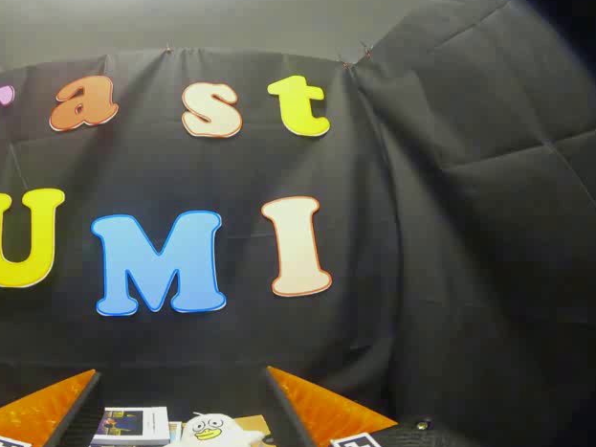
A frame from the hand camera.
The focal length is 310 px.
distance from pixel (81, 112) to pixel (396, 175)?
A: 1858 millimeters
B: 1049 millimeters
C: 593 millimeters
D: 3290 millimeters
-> B
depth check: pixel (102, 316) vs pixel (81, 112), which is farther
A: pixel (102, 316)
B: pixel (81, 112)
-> B
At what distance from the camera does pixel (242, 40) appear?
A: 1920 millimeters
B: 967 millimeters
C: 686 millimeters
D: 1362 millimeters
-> A
